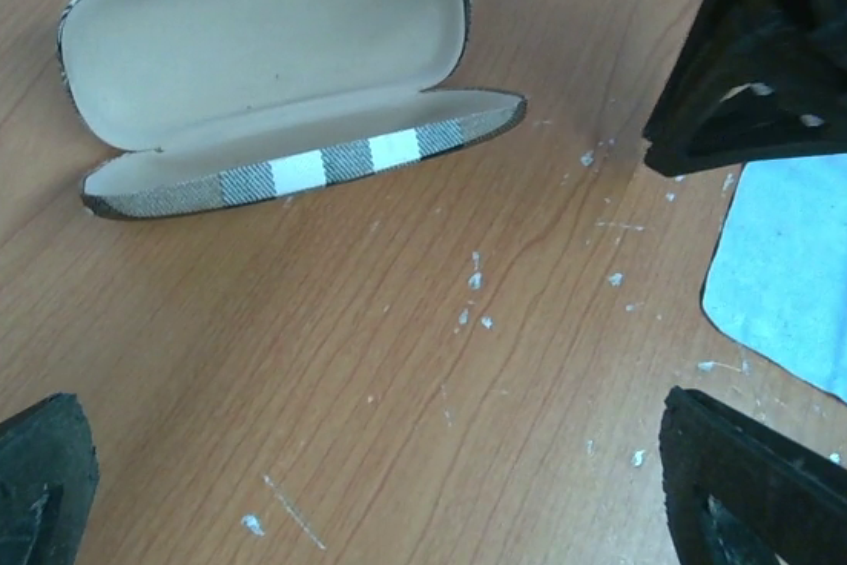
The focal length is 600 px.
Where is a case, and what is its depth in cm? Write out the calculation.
Position in the image: (244, 85)
Endpoints: (78, 110), (464, 46)
Apparent size = √((464 − 78)² + (110 − 46)²) = 391 px
Actual size ≈ 15.7 cm
Distance = focal length × actual size / apparent size = 600 × 15.7 / 391 = 24.1 cm
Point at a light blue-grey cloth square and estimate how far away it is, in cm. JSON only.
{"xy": [784, 278], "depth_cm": 25.5}
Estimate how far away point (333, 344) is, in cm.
21.6
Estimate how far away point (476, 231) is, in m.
0.24
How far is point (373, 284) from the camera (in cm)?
22.8
